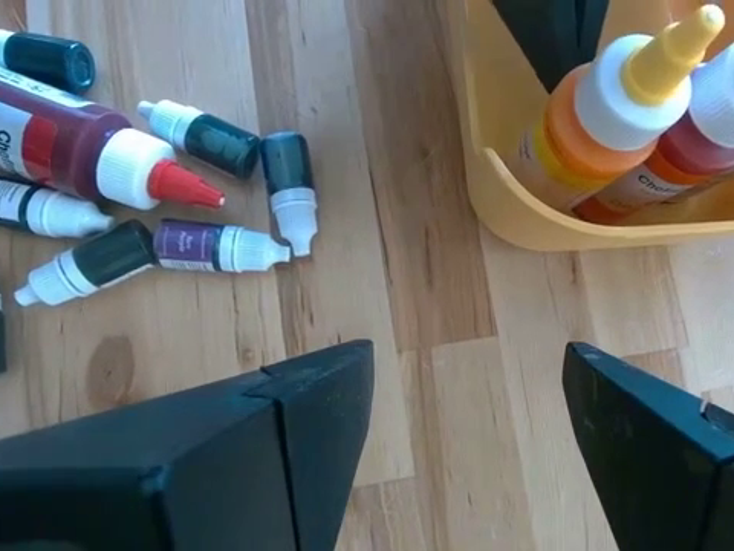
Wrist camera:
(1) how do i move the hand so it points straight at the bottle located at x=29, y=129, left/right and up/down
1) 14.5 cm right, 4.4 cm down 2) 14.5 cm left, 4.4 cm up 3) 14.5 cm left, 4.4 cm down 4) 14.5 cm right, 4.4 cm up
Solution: 2) 14.5 cm left, 4.4 cm up
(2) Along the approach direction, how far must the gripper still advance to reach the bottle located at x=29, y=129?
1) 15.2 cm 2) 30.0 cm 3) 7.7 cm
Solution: 3) 7.7 cm
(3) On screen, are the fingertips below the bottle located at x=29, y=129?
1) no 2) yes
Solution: 2) yes
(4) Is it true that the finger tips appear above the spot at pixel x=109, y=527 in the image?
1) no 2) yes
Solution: 2) yes
